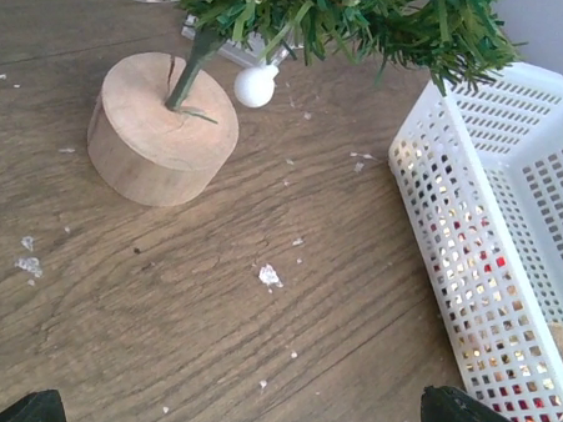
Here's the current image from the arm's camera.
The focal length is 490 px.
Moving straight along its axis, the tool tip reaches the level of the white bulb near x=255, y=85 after 12.3 centimetres.
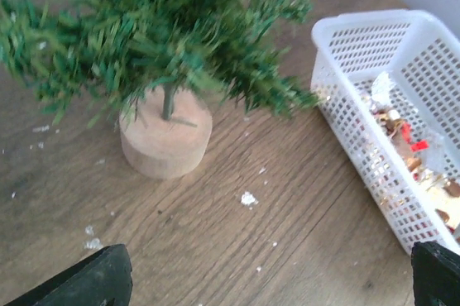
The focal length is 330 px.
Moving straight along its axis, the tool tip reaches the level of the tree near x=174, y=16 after 9.1 centimetres.
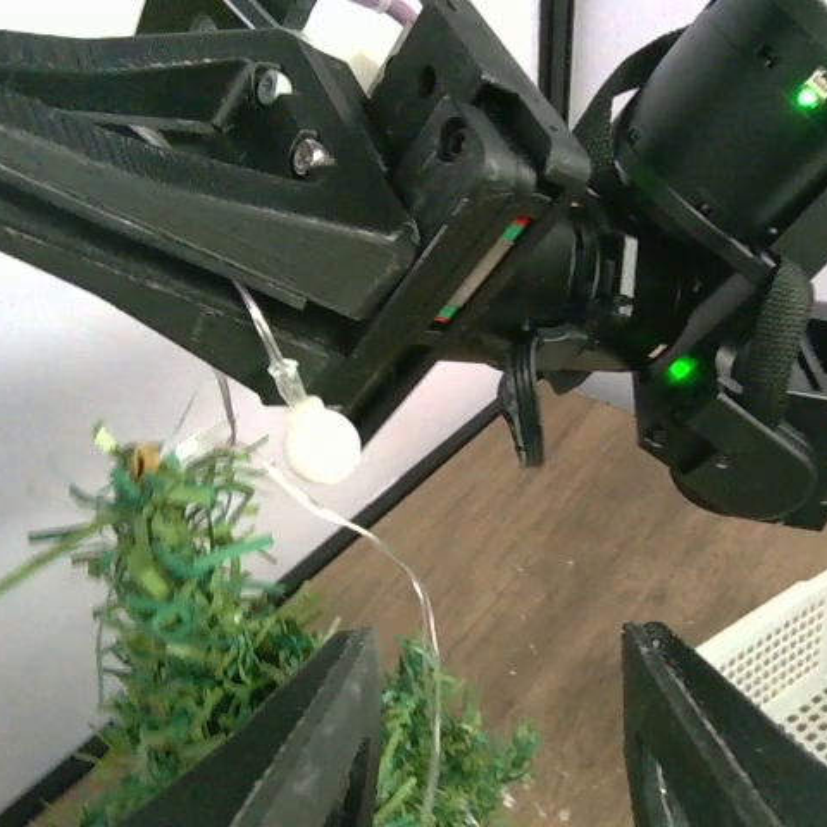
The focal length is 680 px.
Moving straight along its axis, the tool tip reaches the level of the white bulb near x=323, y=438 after 4.9 centimetres.
